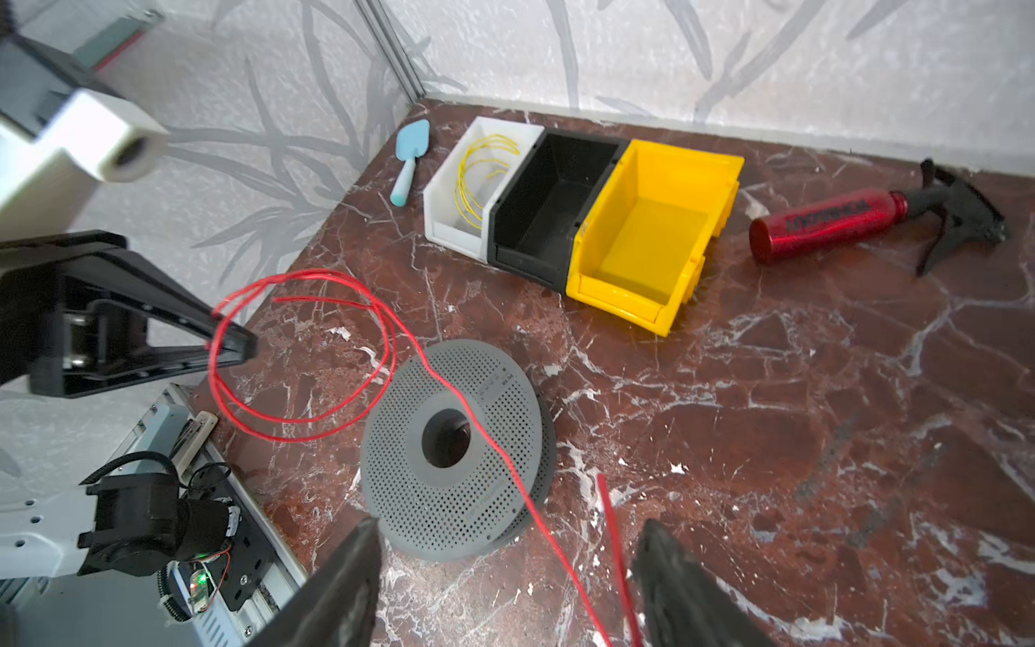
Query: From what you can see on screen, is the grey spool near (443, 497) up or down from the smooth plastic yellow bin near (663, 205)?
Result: down
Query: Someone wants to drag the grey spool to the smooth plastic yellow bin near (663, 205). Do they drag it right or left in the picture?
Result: right
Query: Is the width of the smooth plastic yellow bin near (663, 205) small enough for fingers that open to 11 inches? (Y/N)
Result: Y
